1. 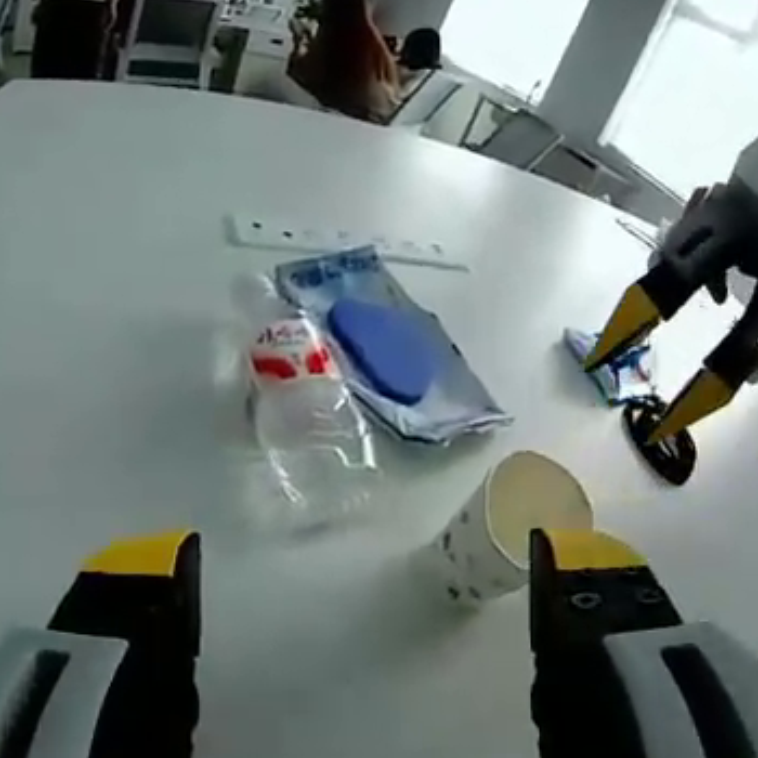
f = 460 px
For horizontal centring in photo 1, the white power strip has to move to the right.
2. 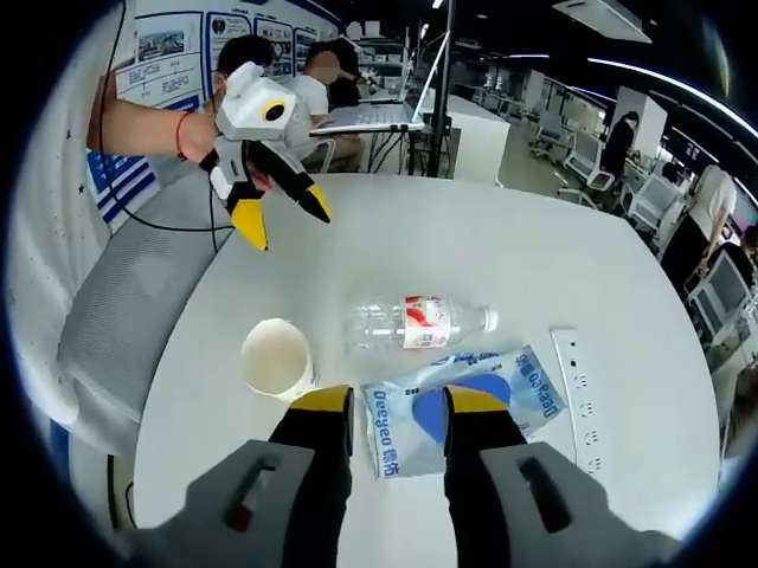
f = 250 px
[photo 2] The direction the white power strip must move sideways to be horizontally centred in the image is left.
